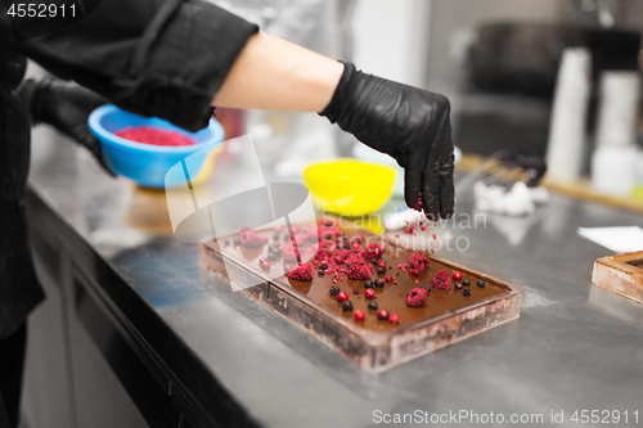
What size is the blue plastic bowl at column 148, row 154 along its longest edge (centimeters)?

19.2 centimetres.

If you measured from the camera, would the blue plastic bowl at column 148, row 154 or the black latex glove at column 401, row 134 be closer?

The black latex glove.

Would you mind estimating how wide the black latex glove at column 401, row 134 is (centimeters)?

9.8 centimetres.

